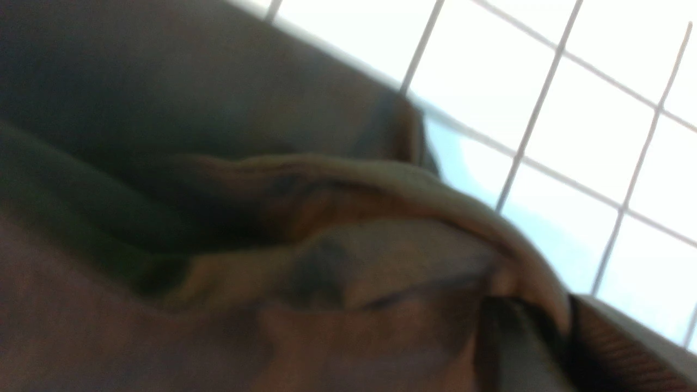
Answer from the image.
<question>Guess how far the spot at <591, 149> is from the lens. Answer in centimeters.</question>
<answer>20</answer>
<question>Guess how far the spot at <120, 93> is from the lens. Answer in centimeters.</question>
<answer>17</answer>
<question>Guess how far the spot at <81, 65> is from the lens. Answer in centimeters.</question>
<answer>16</answer>
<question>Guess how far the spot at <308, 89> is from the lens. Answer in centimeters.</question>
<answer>18</answer>
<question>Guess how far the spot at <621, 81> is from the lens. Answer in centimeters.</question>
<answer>21</answer>
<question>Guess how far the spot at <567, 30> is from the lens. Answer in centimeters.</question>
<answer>20</answer>
